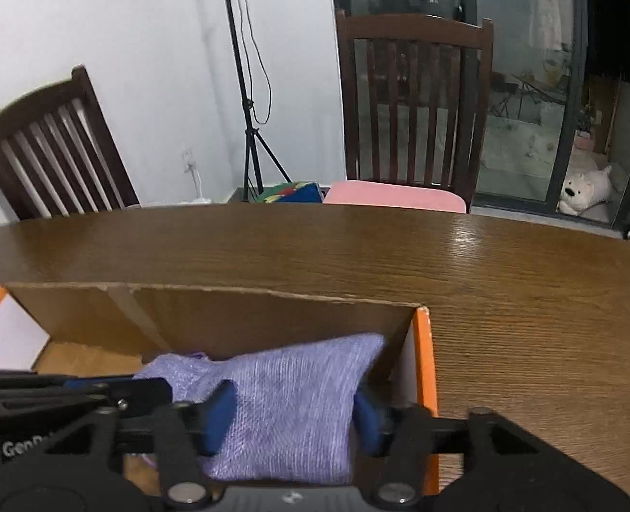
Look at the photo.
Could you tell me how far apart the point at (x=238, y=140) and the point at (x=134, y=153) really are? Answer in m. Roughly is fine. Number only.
0.7
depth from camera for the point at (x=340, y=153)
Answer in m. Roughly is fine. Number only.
1.7
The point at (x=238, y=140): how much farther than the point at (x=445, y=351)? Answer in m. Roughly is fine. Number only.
1.5
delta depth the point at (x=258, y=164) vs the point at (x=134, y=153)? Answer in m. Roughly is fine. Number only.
0.6
